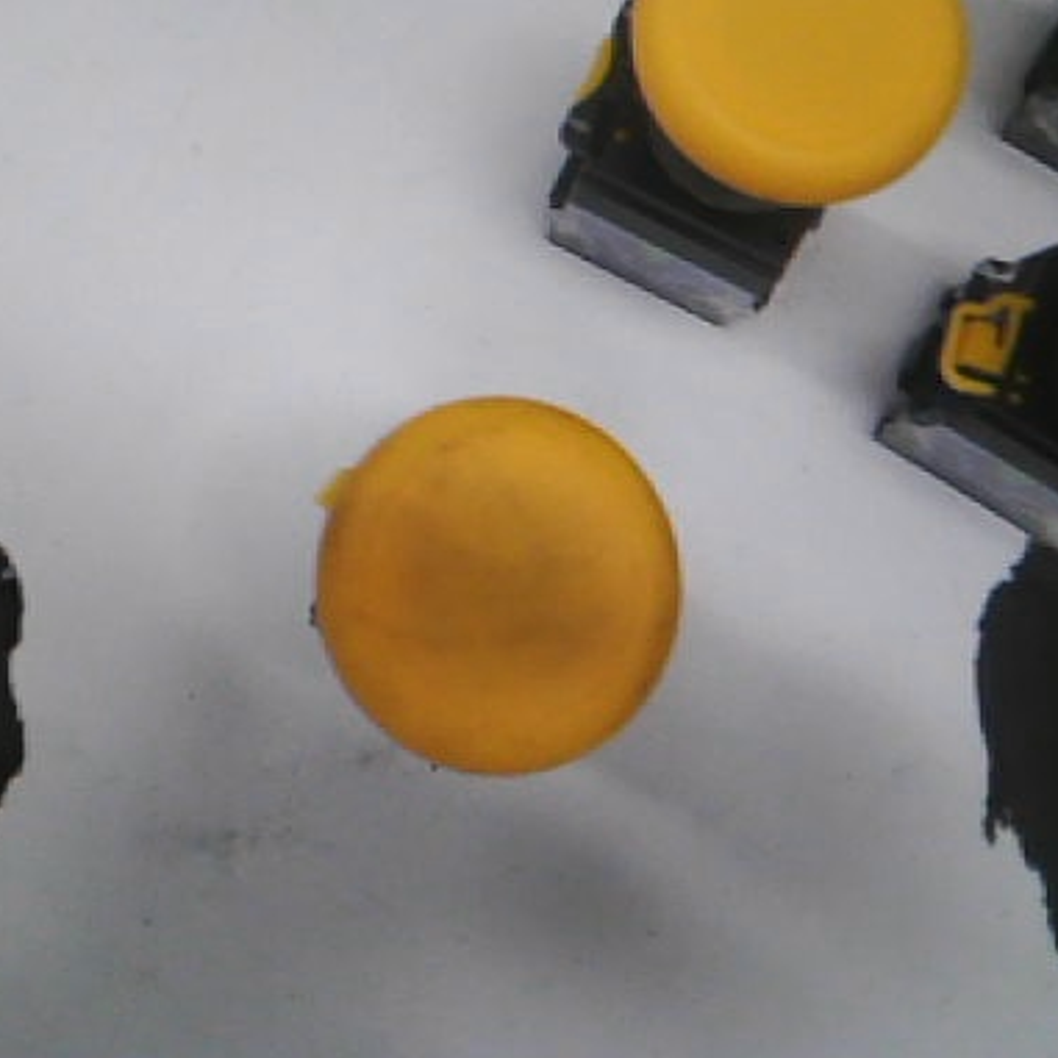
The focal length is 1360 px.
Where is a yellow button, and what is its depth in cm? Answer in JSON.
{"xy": [498, 573], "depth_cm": 13.8}
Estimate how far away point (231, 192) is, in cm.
21.9
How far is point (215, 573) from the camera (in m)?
0.208
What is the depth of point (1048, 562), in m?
0.099
